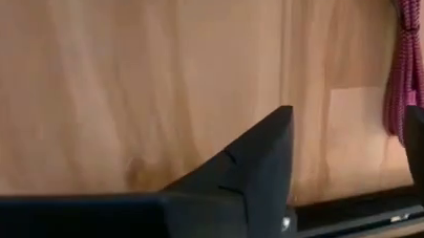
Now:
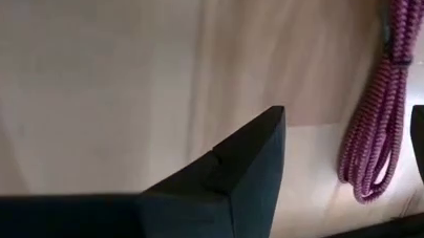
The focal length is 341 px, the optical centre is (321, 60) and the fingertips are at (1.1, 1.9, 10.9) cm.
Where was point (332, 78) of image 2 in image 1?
[368, 49]
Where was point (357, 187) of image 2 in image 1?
[401, 139]
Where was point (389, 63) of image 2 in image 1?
[404, 31]
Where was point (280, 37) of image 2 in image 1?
[331, 21]
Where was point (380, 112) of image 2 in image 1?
[405, 69]
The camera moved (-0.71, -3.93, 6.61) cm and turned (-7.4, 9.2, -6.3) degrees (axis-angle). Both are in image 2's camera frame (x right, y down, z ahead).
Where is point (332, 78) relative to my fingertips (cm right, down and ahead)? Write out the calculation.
In image 1: (368, 49)
Lens distortion: small
Corrected for the turn = (368, 49) rotated by (7.4, -9.2, 6.3) degrees = (317, 7)
Shift in y = 7 - 78 = -71 px
Pixels from centre = 7 - 60 = -53 px
Depth = (focal length · move down - pixels from centre · move ahead) / shift = (341 · (-3.93) - (-53) · 6.61) / (-71) = (-1340.13 - (-350.33)) / (-71) = -989.8 / (-71) = 13.9 cm
Right of the camera = (x - centre x) · depth / focal length = (332 - 321) · 13.9 / 341 = 0.4 cm
Down from the camera = (y - centre y) · depth / focal length = (78 - 60) · 13.9 / 341 = 0.7 cm
From the fingertips = (right, down, depth) - fingertips = (0.4, 0.7, 13.9) - (1.1, 1.9, 10.9) = (-0.7, -1.2, 3.0) cm
Between the fingers? no
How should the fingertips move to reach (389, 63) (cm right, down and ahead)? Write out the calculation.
In image 1: (404, 31)
Lens distortion: small
Corrected for the turn = (404, 31) rotated by (7.4, -9.2, 6.3) degrees = (354, -6)
Shift in y = -6 - 63 = -69 px
Pixels from centre = -6 - 60 = -66 px
Depth = (focal length · move down - pixels from centre · move ahead) / shift = (341 · (-3.93) - (-66) · 6.61) / (-69) = (-1340.13 - (-436.26)) / (-69) = -903.87 / (-69) = 13.1 cm
Right of the camera = (x - centre x) · depth / focal length = (389 - 321) · 13.1 / 341 = 2.6 cm
Down from the camera = (y - centre y) · depth / focal length = (63 - 60) · 13.1 / 341 = 0.1 cm
From the fingertips = (right, down, depth) - fingertips = (2.6, 0.1, 13.1) - (1.1, 1.9, 10.9) = (1.5, -1.8, 2.2) cm
Between the fingers? no
